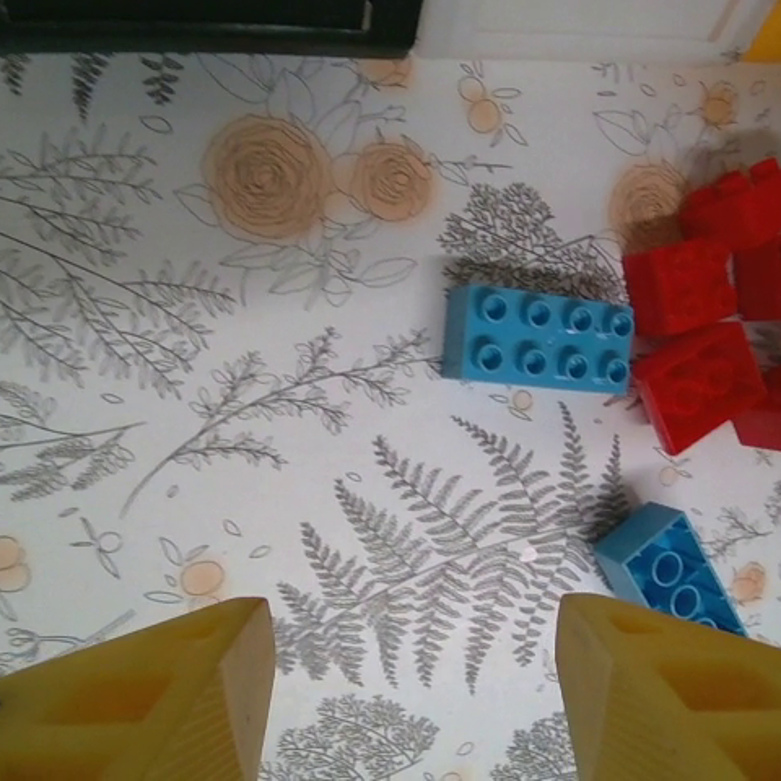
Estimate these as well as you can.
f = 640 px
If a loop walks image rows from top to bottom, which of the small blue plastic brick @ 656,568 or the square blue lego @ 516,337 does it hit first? the square blue lego
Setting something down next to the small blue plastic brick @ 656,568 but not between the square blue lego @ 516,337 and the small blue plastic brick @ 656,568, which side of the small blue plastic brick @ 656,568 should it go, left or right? right
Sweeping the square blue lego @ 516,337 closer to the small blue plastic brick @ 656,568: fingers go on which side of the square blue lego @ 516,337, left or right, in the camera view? left
